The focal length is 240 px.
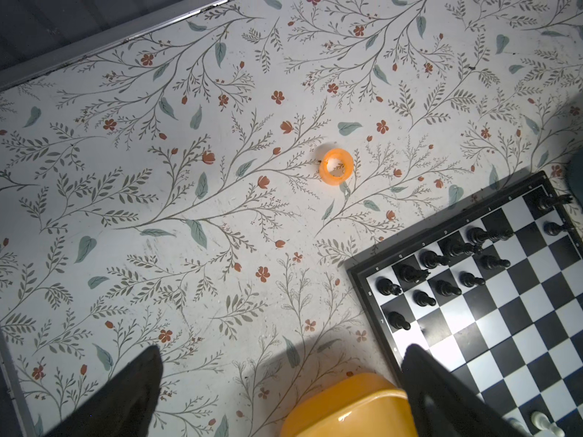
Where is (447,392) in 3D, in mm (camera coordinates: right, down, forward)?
(45, 47, 73)

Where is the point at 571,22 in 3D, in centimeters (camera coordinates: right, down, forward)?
(40.8, -26.8, 37.4)

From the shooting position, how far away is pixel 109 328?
271mm

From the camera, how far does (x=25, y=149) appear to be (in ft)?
0.930

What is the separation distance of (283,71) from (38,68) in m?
0.320

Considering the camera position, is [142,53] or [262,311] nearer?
[262,311]

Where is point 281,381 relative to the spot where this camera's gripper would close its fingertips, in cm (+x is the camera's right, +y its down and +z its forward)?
(-0.8, 12.4, 18.8)

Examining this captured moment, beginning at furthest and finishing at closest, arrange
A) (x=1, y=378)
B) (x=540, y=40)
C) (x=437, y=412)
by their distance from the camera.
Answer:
(x=540, y=40)
(x=1, y=378)
(x=437, y=412)

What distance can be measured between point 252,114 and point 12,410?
426mm

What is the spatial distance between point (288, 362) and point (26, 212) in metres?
0.348

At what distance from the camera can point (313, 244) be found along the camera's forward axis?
0.303 metres

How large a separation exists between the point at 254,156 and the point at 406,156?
0.197 meters

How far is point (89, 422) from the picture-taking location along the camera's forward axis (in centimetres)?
5.9

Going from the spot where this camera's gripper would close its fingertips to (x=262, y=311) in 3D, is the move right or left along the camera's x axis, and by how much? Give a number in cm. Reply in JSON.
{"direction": "left", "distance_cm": 2.9}

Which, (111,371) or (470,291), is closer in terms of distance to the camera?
(111,371)

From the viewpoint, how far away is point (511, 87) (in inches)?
13.91

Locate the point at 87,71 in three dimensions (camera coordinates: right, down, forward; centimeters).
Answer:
(-25.8, -17.4, 30.1)

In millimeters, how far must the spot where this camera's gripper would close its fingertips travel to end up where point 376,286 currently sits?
220

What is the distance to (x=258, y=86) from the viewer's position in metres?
0.320

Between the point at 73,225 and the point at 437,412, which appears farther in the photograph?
the point at 73,225

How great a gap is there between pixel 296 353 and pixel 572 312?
1.090 ft

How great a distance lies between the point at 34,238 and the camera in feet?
0.897

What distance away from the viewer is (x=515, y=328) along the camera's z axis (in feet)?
0.974

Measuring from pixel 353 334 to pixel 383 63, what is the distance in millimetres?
334

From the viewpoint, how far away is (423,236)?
11.83 inches

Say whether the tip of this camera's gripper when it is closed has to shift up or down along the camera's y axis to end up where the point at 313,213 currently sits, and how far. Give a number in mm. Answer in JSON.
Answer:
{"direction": "up", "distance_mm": 56}

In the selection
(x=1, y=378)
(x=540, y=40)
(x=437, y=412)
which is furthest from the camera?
(x=540, y=40)
